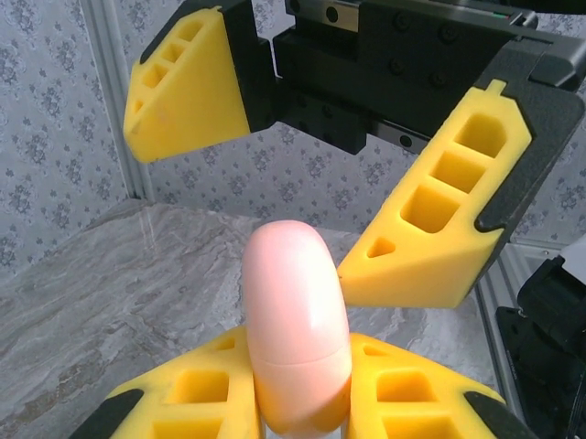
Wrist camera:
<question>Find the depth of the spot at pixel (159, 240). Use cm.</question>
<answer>About 66.0 centimeters</answer>
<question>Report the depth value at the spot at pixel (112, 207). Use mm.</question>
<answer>About 790 millimeters</answer>
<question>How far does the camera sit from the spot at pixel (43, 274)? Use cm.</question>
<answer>About 57.2 centimeters</answer>
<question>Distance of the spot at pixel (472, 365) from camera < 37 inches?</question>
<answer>Yes</answer>
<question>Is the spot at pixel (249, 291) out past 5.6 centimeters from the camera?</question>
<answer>Yes</answer>
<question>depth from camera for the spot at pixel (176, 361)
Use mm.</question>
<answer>About 71 millimeters</answer>
